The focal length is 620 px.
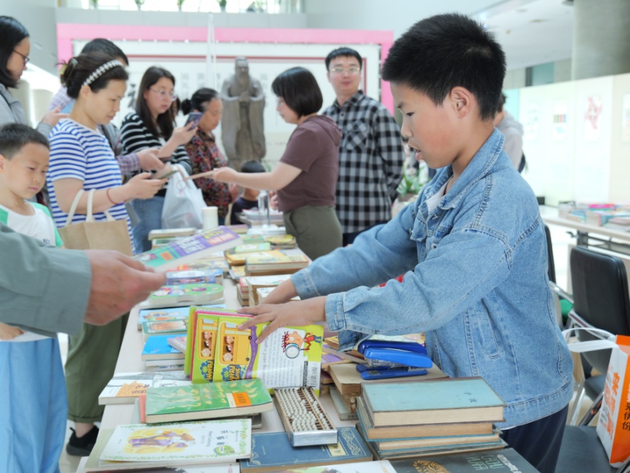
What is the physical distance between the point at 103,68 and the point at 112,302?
72.6 inches

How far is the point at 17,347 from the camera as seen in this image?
1.97 m

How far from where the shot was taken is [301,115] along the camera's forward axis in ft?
10.2

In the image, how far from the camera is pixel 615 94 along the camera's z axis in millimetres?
7046

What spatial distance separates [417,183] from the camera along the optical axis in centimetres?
600

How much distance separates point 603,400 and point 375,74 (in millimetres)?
5813

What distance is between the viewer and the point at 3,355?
1959 millimetres

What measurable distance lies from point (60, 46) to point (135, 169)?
409 centimetres

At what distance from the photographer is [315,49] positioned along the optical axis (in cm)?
692

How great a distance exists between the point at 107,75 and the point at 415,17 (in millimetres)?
6911

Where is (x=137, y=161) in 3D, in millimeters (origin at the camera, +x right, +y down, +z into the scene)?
(-933, -394, 3259)

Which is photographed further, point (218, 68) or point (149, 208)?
point (218, 68)

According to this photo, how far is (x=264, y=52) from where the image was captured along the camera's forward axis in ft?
22.6

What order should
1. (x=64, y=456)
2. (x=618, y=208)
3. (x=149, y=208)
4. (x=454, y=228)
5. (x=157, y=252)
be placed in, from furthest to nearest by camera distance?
(x=618, y=208), (x=149, y=208), (x=64, y=456), (x=157, y=252), (x=454, y=228)

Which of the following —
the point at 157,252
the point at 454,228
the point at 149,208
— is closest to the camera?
the point at 454,228

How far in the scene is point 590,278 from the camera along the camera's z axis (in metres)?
2.31

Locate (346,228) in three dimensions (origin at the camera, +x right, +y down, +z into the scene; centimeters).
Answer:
(20, -5, 385)

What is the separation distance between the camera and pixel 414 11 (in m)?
8.70

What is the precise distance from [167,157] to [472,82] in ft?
7.96

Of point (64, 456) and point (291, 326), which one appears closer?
point (291, 326)

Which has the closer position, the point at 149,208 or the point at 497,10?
the point at 149,208

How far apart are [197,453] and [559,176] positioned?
9.47 metres

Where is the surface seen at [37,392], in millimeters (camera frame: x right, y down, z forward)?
(-908, 511, 2031)
